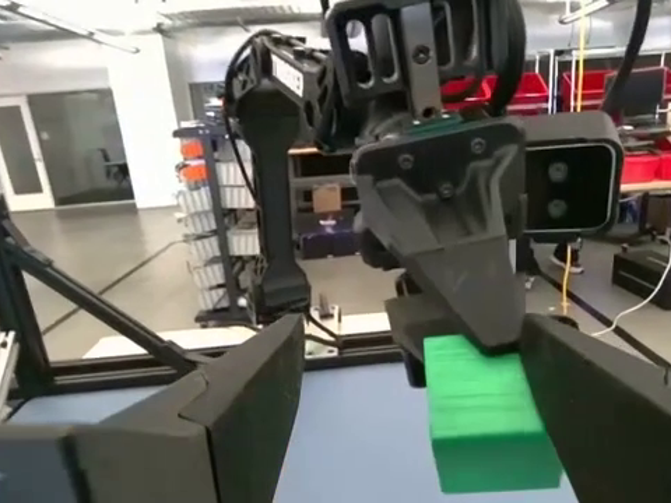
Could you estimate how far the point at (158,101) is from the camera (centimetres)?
509.7
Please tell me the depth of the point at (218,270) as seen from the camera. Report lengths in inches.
108.1
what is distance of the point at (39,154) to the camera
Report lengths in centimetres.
506.0
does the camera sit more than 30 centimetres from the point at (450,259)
No
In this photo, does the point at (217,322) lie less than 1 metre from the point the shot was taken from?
No
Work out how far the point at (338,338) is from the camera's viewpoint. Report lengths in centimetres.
70.9
